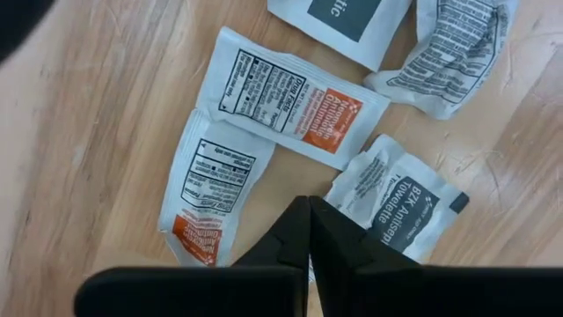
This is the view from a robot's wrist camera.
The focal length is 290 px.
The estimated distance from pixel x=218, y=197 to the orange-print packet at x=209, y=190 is 0.4 cm.
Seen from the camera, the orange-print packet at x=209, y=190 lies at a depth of 10.3 cm.
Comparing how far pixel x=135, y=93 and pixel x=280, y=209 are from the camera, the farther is pixel x=280, y=209.
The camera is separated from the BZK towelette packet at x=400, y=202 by 12.0 cm.
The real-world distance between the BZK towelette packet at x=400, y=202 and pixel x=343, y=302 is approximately 6.7 cm.
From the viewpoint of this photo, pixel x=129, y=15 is 8.3 cm away.
